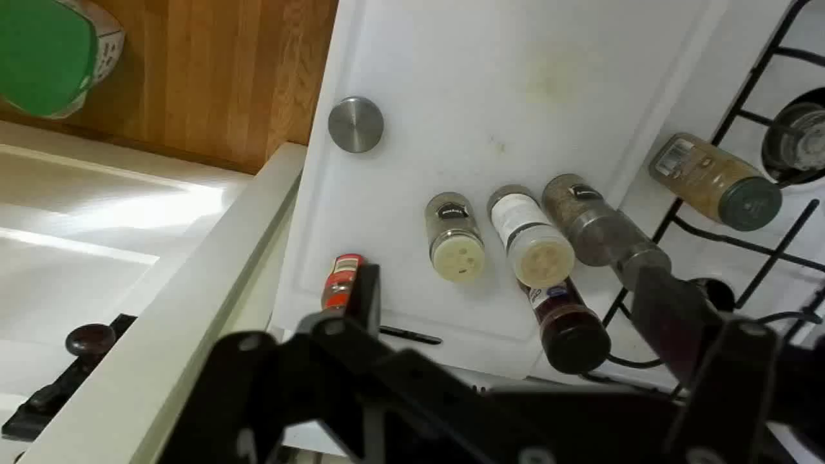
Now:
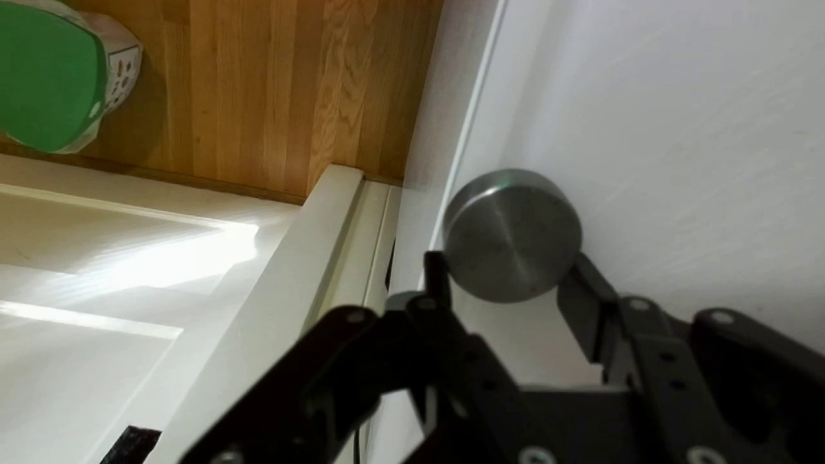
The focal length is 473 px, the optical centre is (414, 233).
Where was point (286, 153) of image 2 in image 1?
[247, 130]
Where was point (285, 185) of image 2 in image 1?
[245, 158]
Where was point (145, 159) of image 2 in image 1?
[121, 129]
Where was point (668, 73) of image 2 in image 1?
[391, 66]
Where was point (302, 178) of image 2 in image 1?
[261, 153]
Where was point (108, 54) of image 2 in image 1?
[98, 36]
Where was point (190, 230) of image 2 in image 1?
[162, 189]
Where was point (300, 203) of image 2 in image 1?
[254, 174]
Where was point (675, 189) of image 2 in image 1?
[402, 113]
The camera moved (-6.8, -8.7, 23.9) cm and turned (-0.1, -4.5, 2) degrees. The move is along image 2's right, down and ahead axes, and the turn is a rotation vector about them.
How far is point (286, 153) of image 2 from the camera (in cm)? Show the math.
In image 1: (247, 130)
Lens distortion: small
With the camera's turn undone = (247, 130) rotated by (0.1, 4.5, -2) degrees = (284, 137)
Disparity in y = 137 - 153 = -16 px
Pixels from centre = 137 - 233 = -96 px
Depth = (focal length * move down - pixels from centre * move ahead) / disparity = (473 * (-8.7) - (-96) * 23.9) / (-16) = (-4115.1 - (-2294.4)) / (-16) = -1820.7 / (-16) = 113.8 cm
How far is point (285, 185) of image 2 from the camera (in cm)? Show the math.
In image 1: (245, 158)
Lens distortion: small
With the camera's turn undone = (245, 158) rotated by (0.1, 4.5, -2) degrees = (283, 164)
Disparity in y = 164 - 185 = -21 px
Pixels from centre = 164 - 233 = -69 px
Depth = (focal length * move down - pixels from centre * move ahead) / disparity = (473 * (-8.7) - (-69) * 23.9) / (-21) = (-4115.1 - (-1649.1)) / (-21) = -2466 / (-21) = 117.4 cm
